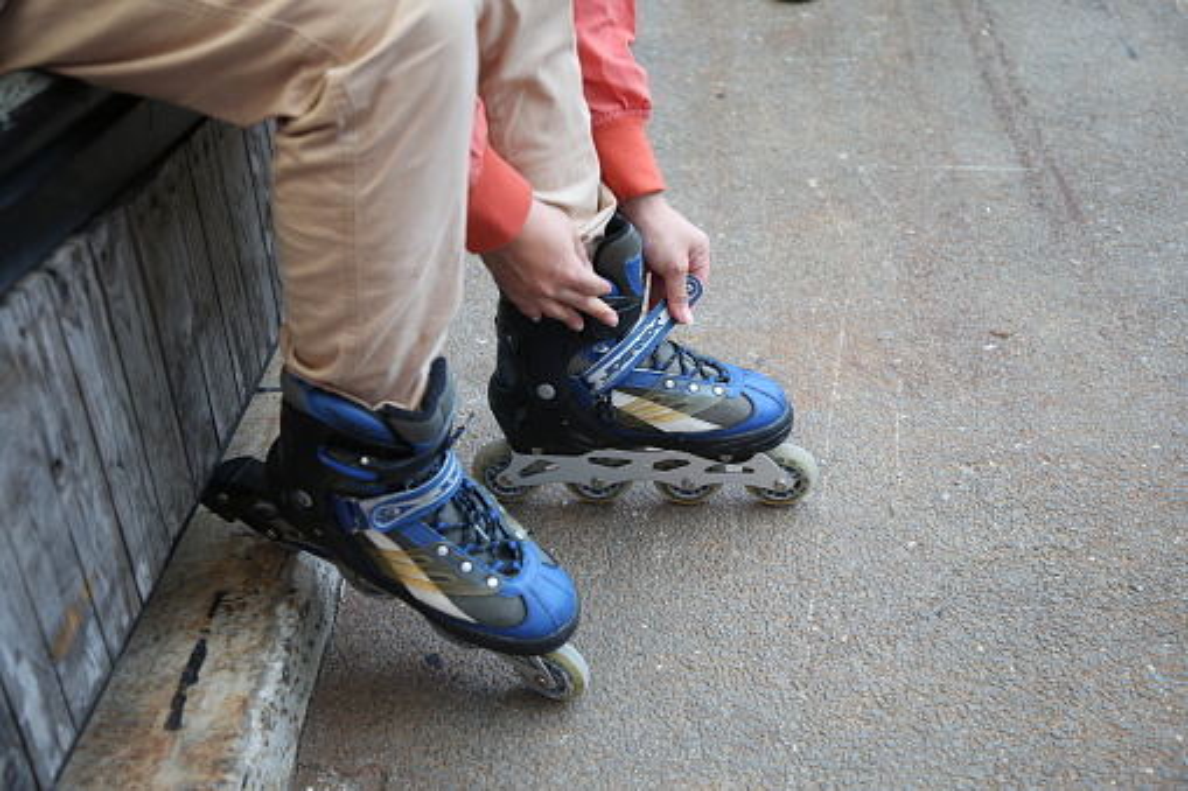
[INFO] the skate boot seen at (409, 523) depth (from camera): 1.6 m
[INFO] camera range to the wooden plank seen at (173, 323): 1.6 m
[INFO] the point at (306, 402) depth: 1.5 m
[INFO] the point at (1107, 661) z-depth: 1.8 m
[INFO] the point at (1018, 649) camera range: 1.8 m
